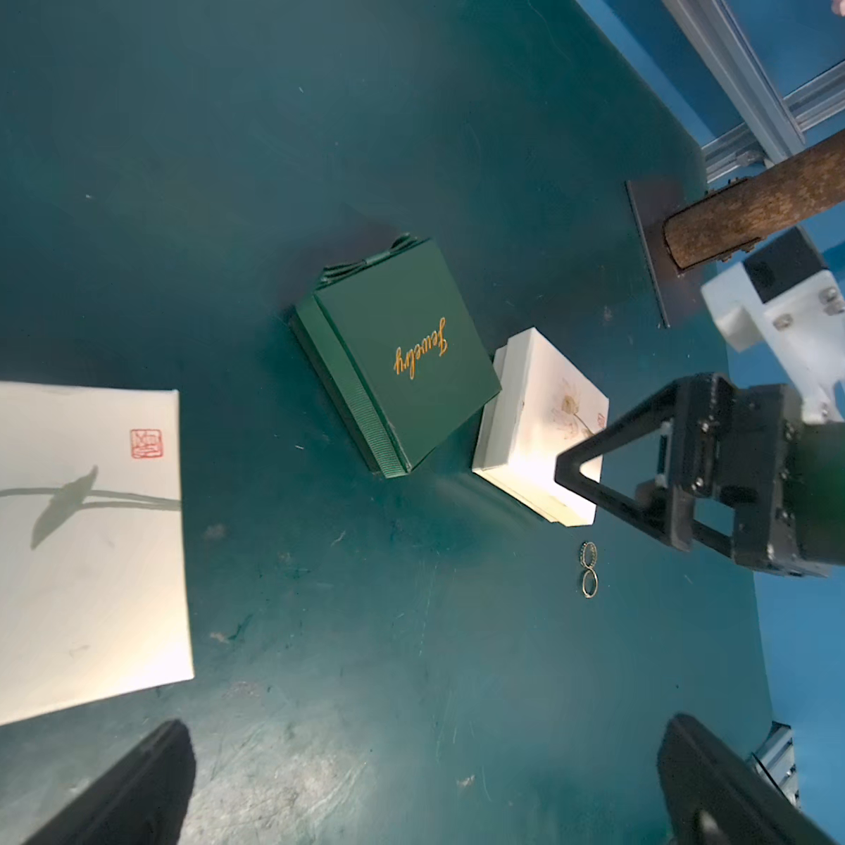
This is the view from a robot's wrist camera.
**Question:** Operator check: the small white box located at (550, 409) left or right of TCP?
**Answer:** Right.

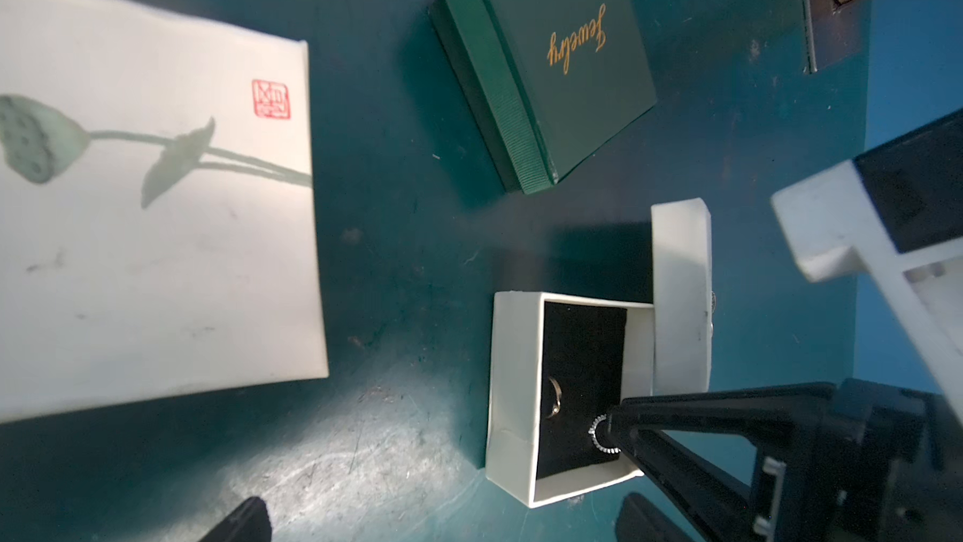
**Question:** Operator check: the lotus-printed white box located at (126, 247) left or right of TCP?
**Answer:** Left.

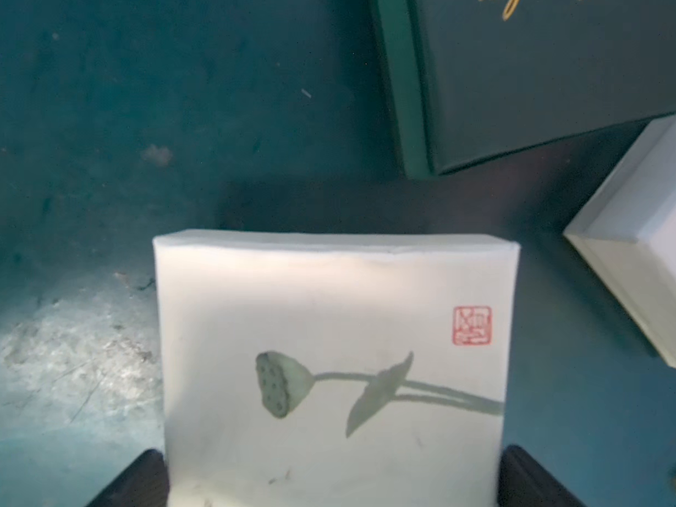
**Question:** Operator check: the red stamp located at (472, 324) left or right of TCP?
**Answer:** Right.

